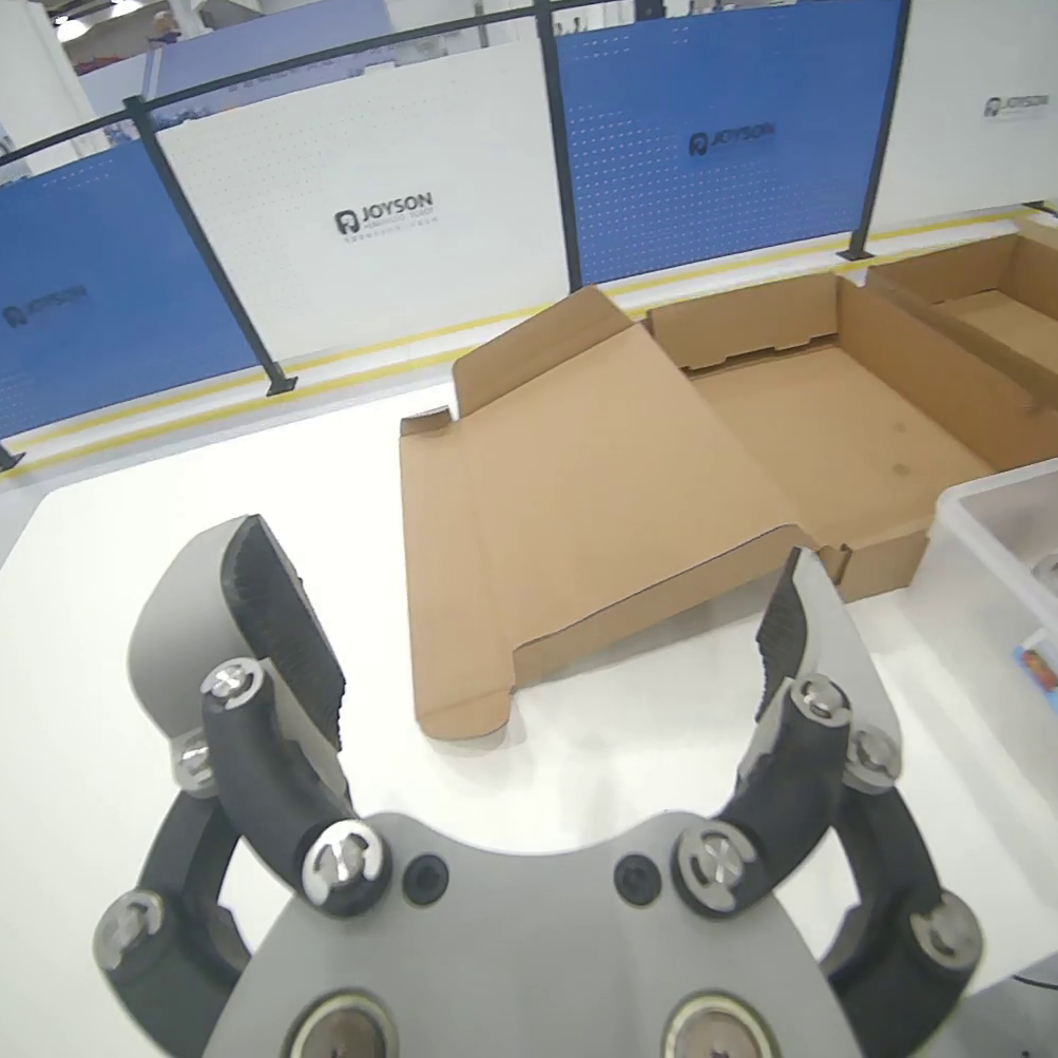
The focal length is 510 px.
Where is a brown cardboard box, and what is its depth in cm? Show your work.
Pixel: (590, 495)
Edges: (406, 557), (972, 355)
Size in the image = √((972 - 406)² + (557 - 355)²) = 601 px
Actual size ≈ 49.0 cm
Depth = focal length × actual size / size in the image = 510 × 49.0 / 601 = 41.6 cm
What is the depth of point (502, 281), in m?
2.32
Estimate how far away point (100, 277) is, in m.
1.98
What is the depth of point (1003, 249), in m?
0.53
